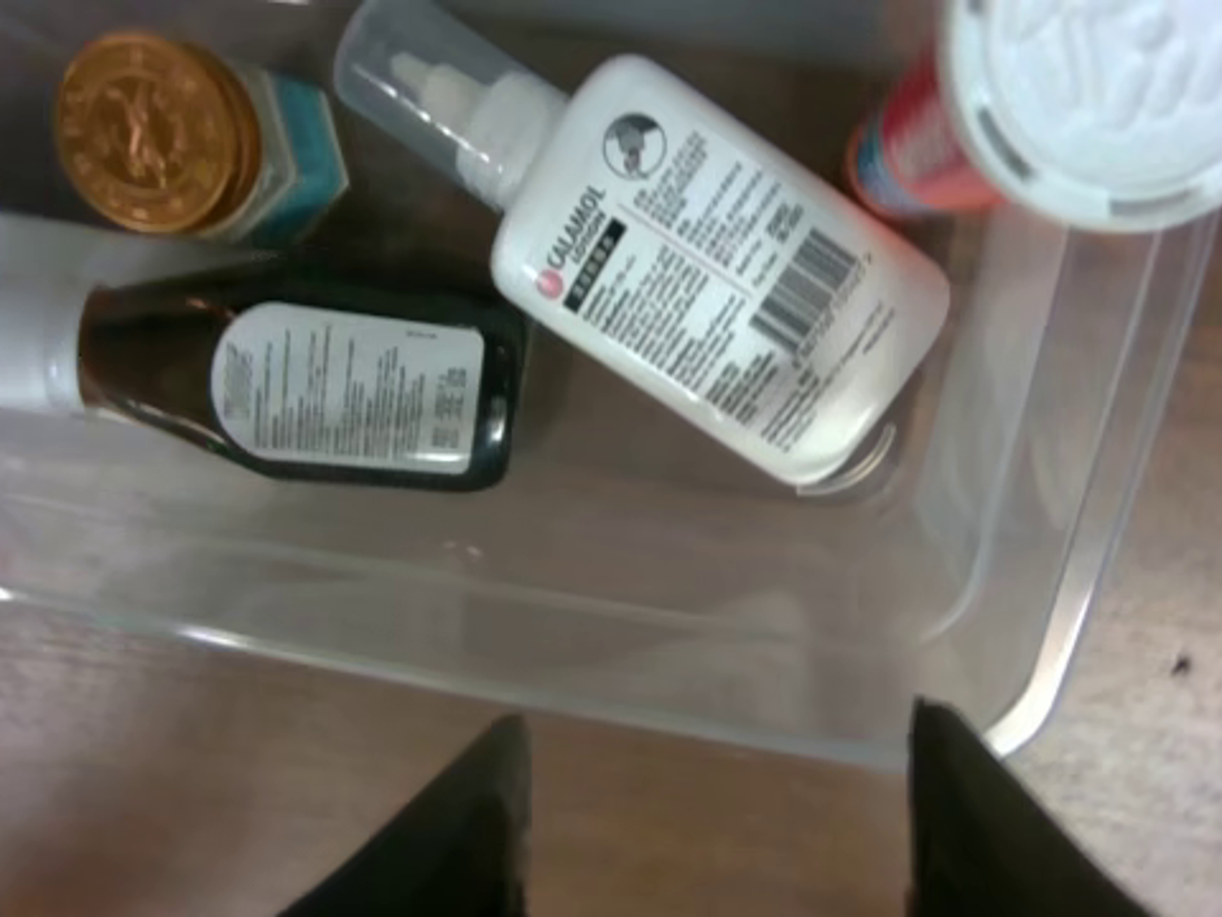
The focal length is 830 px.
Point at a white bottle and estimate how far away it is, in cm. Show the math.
Position in the image: (686, 255)
Edge pixels: (544, 322), (700, 98)
Size in the image = √((700 − 544)² + (322 − 98)²) = 273 px
True size ≈ 6.0 cm
Depth = focal length × true size / size in the image = 830 × 6.0 / 273 = 18.2 cm
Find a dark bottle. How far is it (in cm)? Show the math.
Position in the image: (334, 380)
Edge pixels: (221, 454), (255, 266)
Size in the image = √((255 − 221)² + (454 − 266)²) = 191 px
True size ≈ 4.2 cm
Depth = focal length × true size / size in the image = 830 × 4.2 / 191 = 18.3 cm
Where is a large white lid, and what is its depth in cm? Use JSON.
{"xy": [1139, 103], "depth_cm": 7.3}
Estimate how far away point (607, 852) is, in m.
0.271
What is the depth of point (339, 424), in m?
0.185
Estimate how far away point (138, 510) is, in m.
0.255
